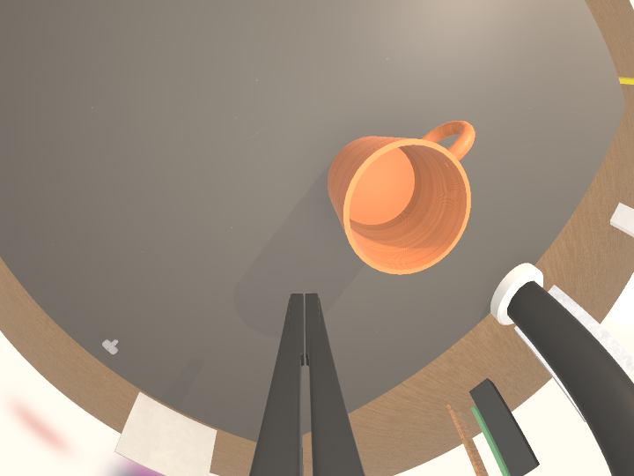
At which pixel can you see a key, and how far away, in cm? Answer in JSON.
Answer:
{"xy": [110, 345], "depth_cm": 26.1}

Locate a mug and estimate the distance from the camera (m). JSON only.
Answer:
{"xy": [402, 197], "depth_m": 0.203}

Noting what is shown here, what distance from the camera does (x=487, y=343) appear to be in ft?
4.780

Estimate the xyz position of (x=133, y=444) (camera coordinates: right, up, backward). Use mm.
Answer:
(-1401, -1576, -1081)

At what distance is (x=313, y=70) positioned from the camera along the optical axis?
162mm

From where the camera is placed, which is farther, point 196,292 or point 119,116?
point 196,292

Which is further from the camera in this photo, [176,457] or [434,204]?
[176,457]

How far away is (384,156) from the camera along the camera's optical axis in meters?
0.188

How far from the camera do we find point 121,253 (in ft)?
0.688

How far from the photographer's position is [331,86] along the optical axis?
6.62 inches

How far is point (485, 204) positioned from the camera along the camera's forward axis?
0.701 ft

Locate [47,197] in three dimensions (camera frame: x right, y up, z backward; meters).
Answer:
(-0.325, 0.048, -0.174)

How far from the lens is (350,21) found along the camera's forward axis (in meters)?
0.146

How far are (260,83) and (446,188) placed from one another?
0.506 feet

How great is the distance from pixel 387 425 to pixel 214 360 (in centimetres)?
234.9

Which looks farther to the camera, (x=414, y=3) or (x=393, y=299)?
(x=393, y=299)

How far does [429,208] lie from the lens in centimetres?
17.2

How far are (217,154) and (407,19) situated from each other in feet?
0.642

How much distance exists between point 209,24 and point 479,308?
1.371 feet
